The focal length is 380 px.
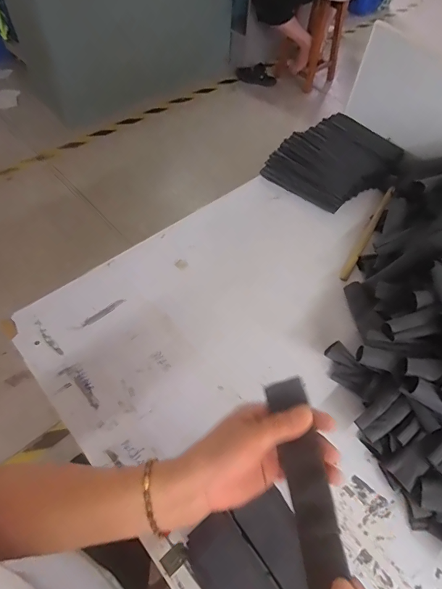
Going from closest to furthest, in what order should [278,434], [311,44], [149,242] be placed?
[278,434] < [149,242] < [311,44]

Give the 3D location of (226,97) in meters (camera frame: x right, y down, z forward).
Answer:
(0.031, -1.167, 2.277)

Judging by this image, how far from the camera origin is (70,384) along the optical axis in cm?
57.0

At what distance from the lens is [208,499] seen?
1.107ft

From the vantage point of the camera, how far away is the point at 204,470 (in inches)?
13.03

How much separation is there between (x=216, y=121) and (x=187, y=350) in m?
1.90

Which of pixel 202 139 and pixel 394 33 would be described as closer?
pixel 394 33

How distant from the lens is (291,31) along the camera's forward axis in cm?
229.1

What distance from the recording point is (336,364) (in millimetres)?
603

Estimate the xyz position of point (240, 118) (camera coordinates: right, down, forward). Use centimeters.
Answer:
(11.3, -101.8, 223.1)

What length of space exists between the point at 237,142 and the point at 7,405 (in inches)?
68.46

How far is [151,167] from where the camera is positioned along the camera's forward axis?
6.809ft

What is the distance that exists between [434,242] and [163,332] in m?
0.47

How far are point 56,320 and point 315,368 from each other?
1.400 feet

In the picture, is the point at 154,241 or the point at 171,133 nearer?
the point at 154,241

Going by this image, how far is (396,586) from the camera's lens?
45.7cm

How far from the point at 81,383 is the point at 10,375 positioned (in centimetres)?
99.5

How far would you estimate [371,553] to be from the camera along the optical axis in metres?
0.47

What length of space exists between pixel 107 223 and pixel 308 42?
1.65 meters

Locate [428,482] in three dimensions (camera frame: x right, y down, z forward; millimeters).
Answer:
(260, 236, 482)

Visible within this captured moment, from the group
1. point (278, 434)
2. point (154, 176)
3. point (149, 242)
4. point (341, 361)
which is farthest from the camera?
point (154, 176)

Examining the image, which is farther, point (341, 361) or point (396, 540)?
point (341, 361)

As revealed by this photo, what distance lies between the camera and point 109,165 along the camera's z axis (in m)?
2.06
